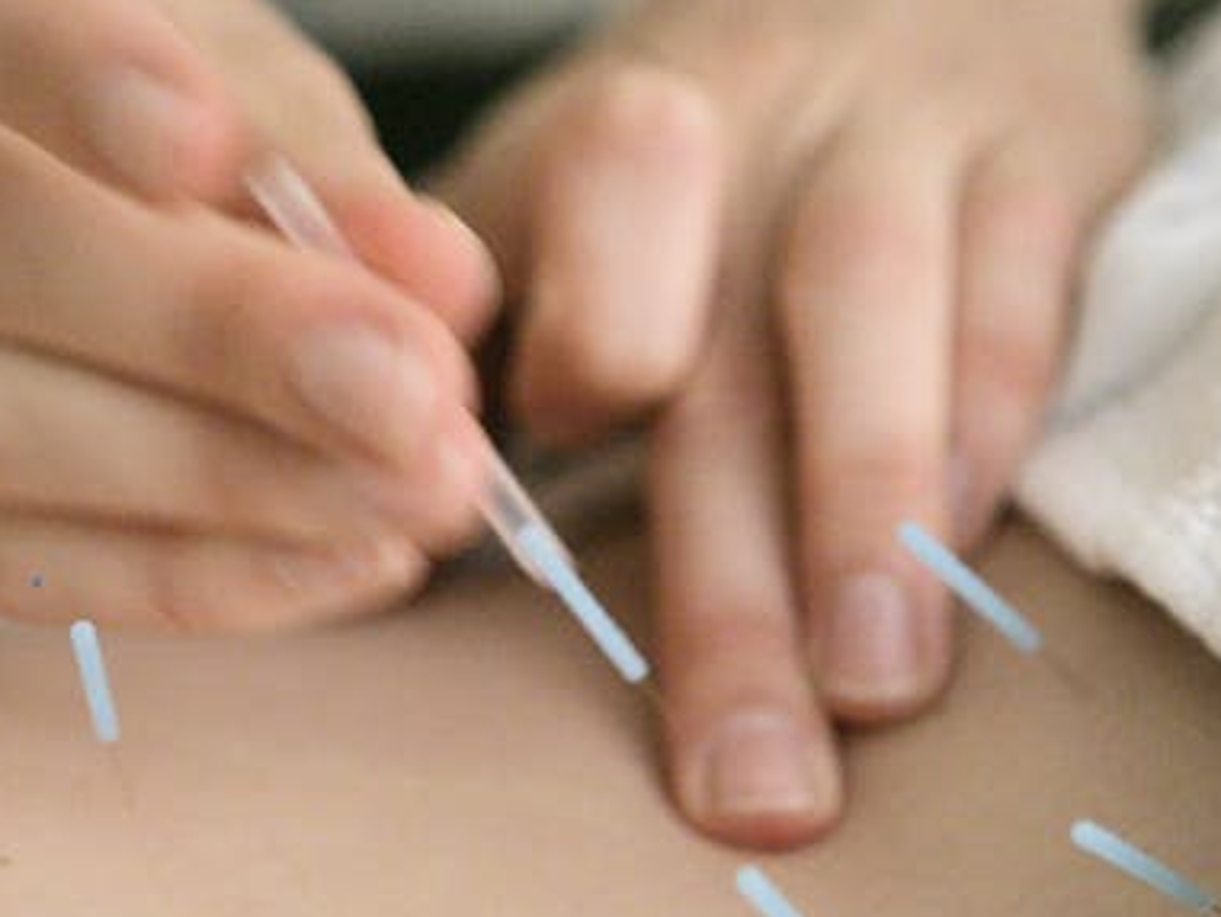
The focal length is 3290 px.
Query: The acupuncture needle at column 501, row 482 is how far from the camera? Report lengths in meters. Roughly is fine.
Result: It's 0.31 m away.
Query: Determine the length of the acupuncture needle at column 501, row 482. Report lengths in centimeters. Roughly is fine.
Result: My estimate is 6 cm.
